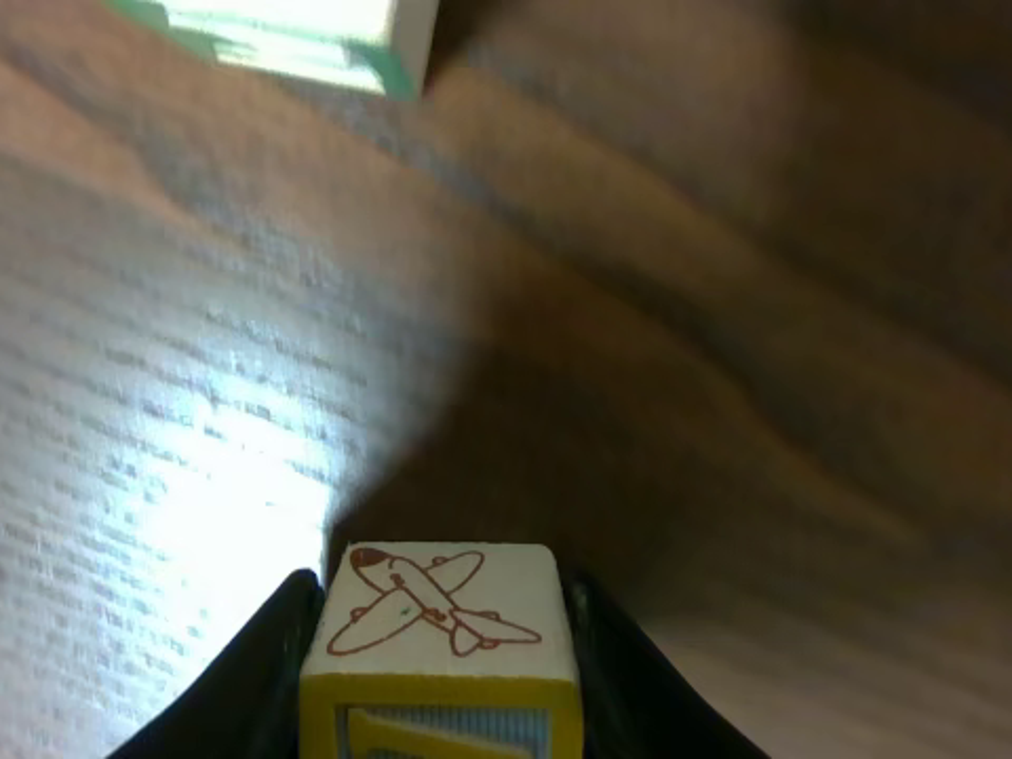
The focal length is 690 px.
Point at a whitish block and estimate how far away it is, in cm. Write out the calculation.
Location: (441, 675)
Edges: (310, 651), (572, 651)
Size in pixels = 572 - 310 = 262 px
Actual size ≈ 2.9 cm
Distance from the camera = focal length × actual size / size in pixels = 690 × 2.9 / 262 = 7.6 cm
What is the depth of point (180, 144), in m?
0.090
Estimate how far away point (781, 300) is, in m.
0.087
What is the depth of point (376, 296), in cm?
9.2
